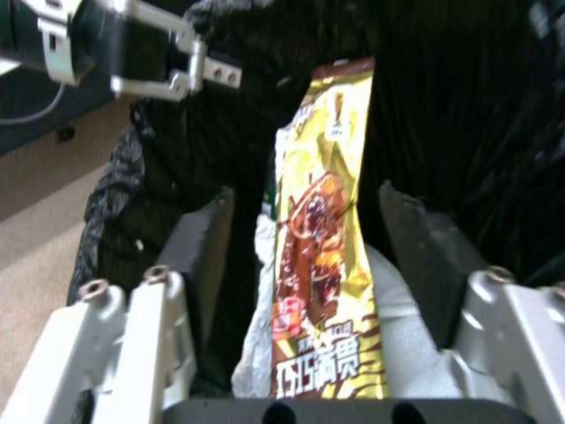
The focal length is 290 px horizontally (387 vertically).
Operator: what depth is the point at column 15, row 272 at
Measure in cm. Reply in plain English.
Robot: In camera coordinates, the point at column 15, row 272 has a depth of 73.7 cm.
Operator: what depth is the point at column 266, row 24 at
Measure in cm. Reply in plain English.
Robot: In this image, the depth of the point at column 266, row 24 is roughly 21.9 cm.
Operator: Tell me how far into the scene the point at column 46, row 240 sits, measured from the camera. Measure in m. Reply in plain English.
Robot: The distance from the camera to the point at column 46, row 240 is 0.763 m.
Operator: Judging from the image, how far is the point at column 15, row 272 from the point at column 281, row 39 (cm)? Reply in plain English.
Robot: In the real scene, the point at column 15, row 272 and the point at column 281, row 39 are separated by 88.6 cm, point to point.
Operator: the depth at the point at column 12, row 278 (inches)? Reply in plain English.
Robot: Measured from the camera, the point at column 12, row 278 is 28.8 in away.
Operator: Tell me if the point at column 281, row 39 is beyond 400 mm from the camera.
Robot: no
